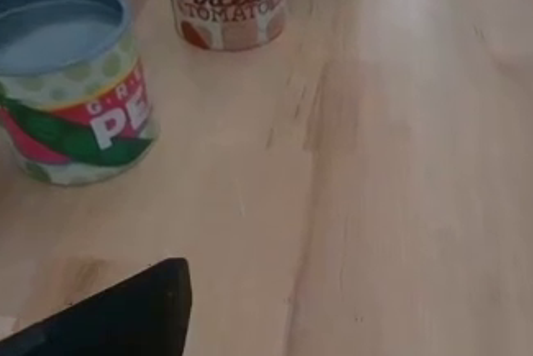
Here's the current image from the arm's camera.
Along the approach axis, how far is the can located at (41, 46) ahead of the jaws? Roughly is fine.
roughly 0.12m
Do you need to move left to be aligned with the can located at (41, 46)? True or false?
true
